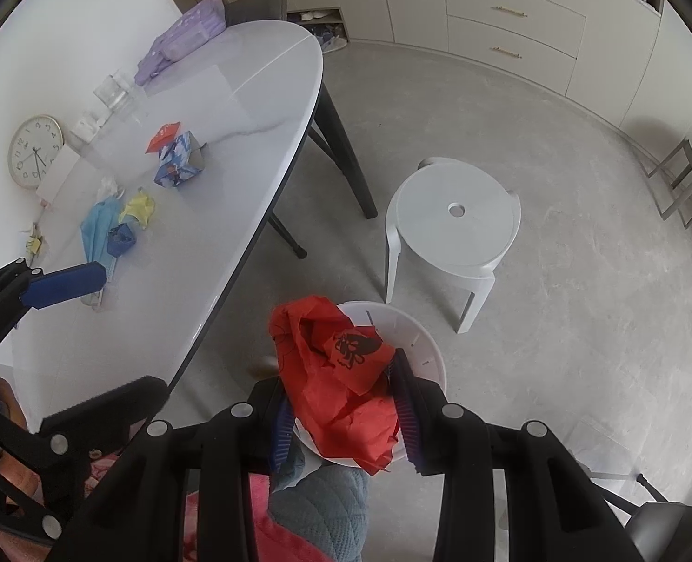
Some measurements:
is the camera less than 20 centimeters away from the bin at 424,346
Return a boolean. false
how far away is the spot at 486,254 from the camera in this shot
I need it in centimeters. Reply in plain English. Somewhere near 50.7 centimeters.
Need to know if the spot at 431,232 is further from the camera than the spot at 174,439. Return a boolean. true
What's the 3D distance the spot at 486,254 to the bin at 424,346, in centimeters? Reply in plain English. Around 23.0 centimeters.
